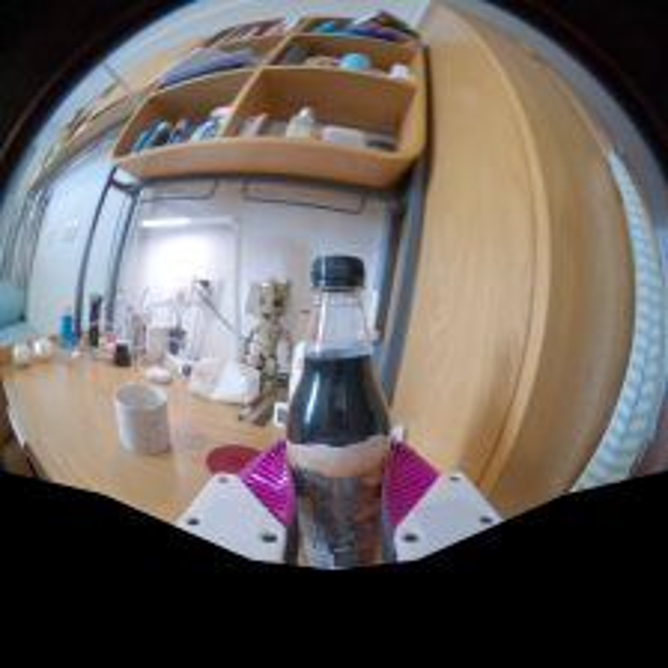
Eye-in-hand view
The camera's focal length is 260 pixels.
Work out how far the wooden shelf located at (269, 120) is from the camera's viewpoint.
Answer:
About 59.6 cm
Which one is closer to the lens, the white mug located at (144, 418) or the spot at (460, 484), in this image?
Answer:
The spot at (460, 484)
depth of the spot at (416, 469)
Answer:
About 9.9 cm
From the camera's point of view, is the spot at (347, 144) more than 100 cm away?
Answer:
No
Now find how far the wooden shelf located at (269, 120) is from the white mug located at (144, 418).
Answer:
About 85.8 cm
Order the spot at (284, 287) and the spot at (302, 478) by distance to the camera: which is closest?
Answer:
The spot at (302, 478)
